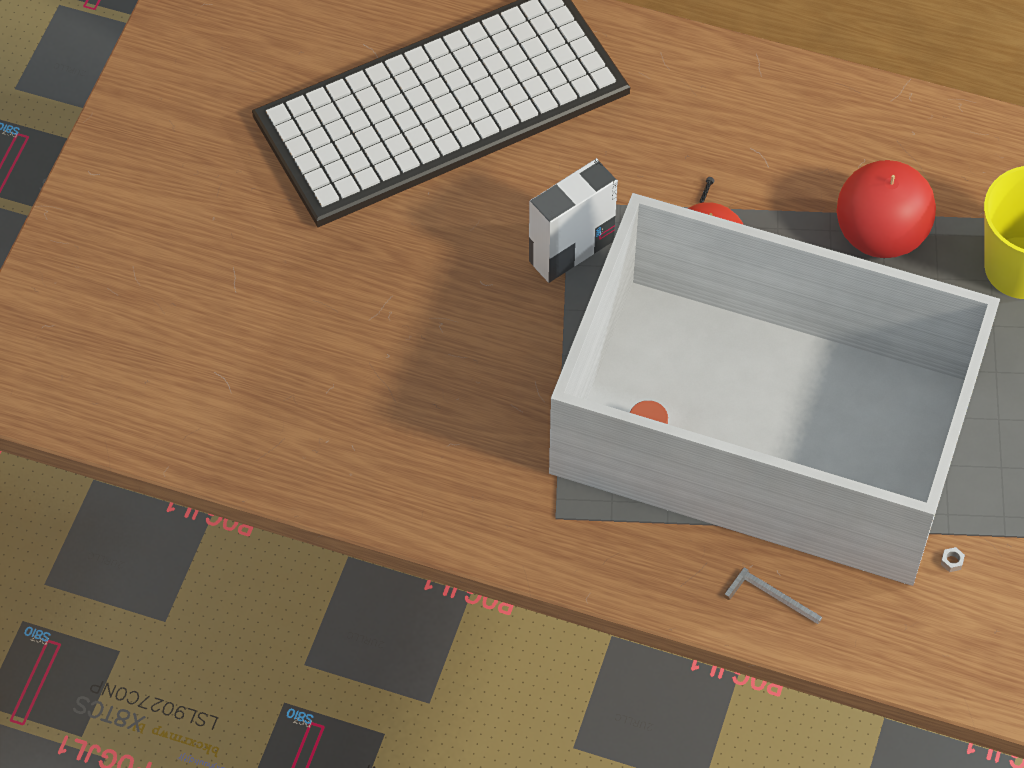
Input: Let me know the depth of the keyboard @ (438,105).
Output: about 2.28 metres
Input: I'd like the distance from the camera to the hex key @ (770,591).
Output: about 2.06 metres
Input: Find the real distance, not the image one, between the box @ (572,220) and the nut @ (952,553).
Output: about 0.40 metres
Input: how far away is the hex key @ (770,591) from point (493,310)
Output: about 0.34 metres
Input: Can you measure point (810,297) to the keyboard @ (438,105)?
Output: about 0.38 metres
